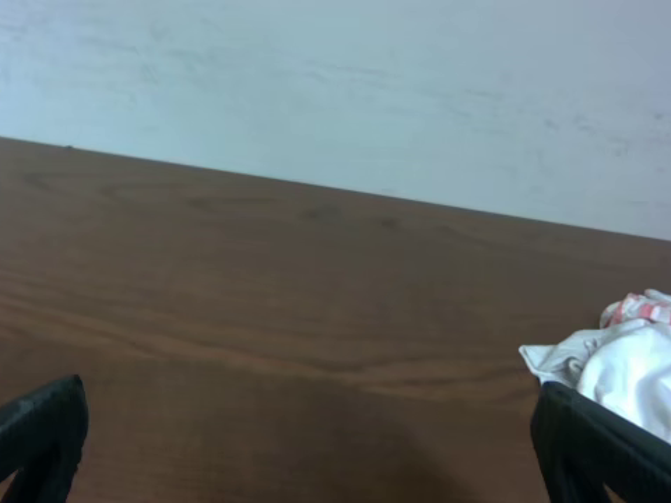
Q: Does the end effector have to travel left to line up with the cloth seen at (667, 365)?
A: no
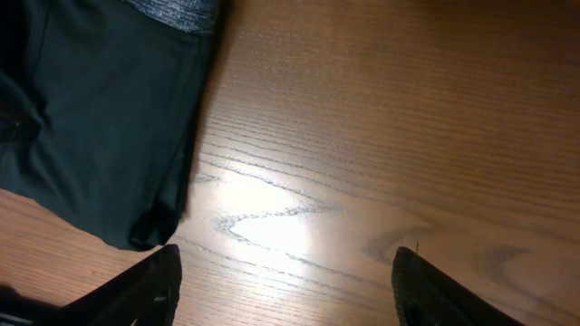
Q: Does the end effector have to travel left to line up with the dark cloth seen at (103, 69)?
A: yes
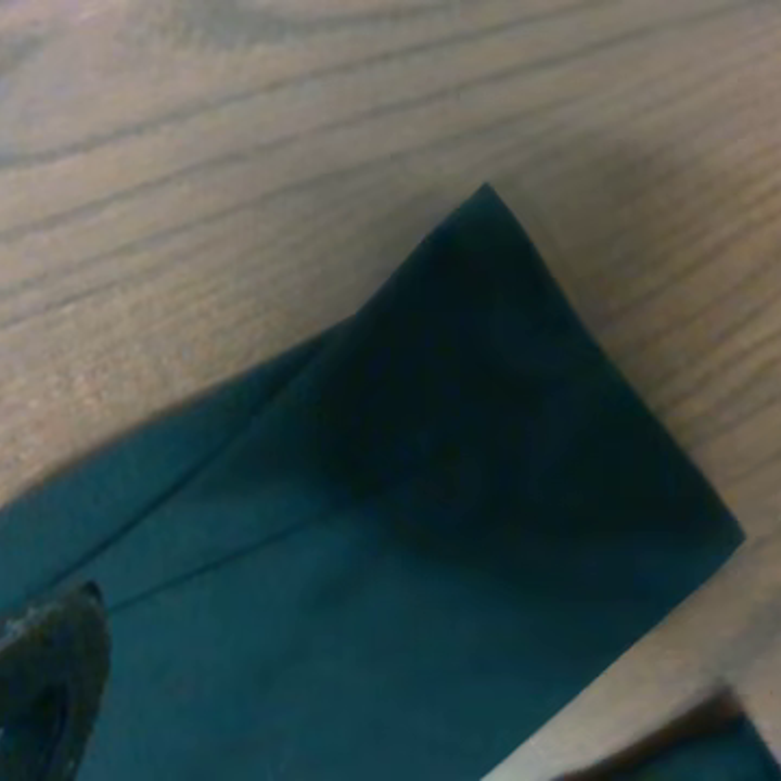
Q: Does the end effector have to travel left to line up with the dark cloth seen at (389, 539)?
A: yes
